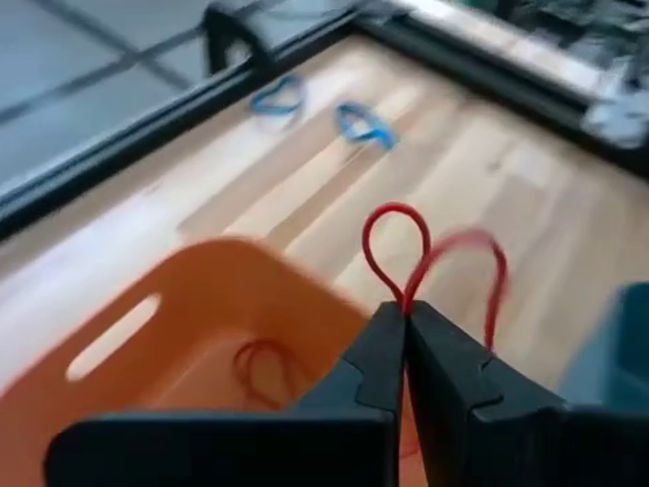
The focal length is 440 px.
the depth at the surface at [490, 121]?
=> About 45.2cm.
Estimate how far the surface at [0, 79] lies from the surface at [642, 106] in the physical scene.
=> About 218.6cm.
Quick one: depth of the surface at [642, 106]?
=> About 45.4cm.
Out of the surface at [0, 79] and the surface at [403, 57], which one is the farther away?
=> The surface at [0, 79].
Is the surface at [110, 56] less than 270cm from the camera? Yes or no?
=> Yes.
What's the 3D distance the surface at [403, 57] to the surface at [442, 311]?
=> About 34.0cm.
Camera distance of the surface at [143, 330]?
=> About 22.2cm.
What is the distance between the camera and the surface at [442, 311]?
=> About 30.2cm.
